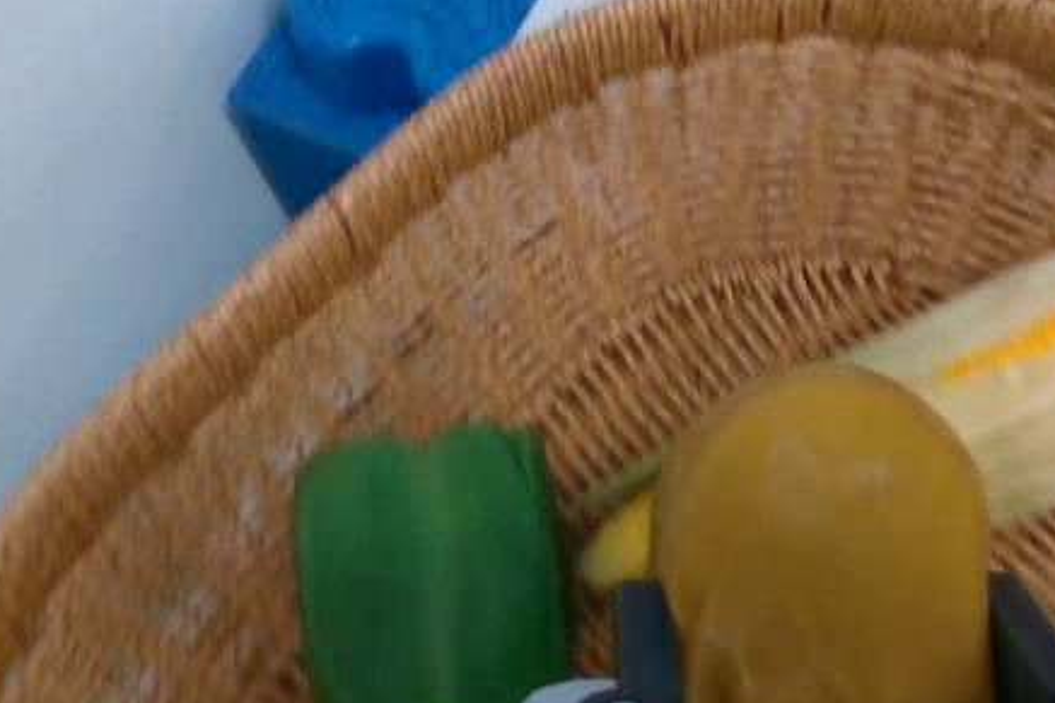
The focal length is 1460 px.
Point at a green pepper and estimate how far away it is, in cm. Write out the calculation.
Pixel: (426, 542)
Edges: (303, 609), (561, 570)
Span in the image = sqrt((561 - 303)^2 + (609 - 570)^2) = 261 px
Physical span: about 5.8 cm
Distance = focal length * physical span / span in the image = 1460 * 5.8 / 261 = 32.4 cm
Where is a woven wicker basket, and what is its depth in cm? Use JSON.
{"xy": [742, 167], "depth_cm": 40.7}
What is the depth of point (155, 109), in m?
0.579
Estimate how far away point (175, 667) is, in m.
0.370
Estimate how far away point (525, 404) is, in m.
0.403
